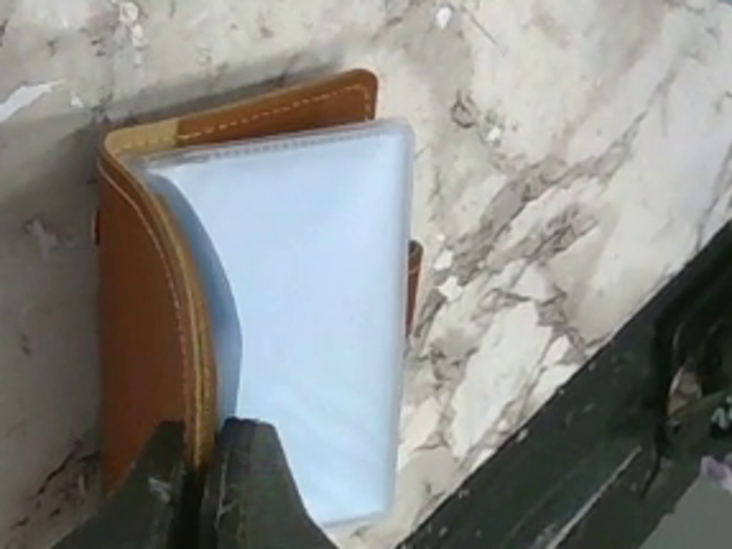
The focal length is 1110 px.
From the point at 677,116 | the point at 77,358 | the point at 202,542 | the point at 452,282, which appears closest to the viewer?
the point at 202,542

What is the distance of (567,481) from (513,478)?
4.5cm

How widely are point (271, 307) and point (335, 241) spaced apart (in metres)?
0.018

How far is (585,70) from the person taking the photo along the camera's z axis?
346 millimetres

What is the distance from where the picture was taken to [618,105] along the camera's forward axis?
372 millimetres

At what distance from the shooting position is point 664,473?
500 millimetres

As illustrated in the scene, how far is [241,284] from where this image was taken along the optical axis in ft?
0.674

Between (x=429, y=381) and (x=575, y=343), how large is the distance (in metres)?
0.093

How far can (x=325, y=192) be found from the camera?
209mm

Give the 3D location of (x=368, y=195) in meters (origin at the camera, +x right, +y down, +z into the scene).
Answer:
(0.000, -0.015, 0.214)

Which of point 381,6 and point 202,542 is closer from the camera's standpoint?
point 202,542

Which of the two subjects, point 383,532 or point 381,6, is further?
point 383,532

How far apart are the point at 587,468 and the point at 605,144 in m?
0.133

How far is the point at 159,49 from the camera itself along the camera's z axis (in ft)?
0.679

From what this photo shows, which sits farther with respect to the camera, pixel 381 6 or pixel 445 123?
pixel 445 123

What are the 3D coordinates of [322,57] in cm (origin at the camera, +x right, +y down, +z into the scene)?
(-1.0, -4.8, 24.6)

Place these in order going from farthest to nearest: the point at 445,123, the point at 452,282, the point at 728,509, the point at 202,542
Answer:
the point at 728,509 > the point at 452,282 > the point at 445,123 > the point at 202,542

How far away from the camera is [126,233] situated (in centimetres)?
19.1

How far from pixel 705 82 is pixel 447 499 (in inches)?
7.41

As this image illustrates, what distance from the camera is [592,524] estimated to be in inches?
17.75

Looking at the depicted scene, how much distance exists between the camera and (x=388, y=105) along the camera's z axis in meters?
0.270

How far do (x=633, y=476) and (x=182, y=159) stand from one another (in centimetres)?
32.6

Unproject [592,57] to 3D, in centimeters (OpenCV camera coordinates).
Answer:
(6.8, -6.6, 34.8)
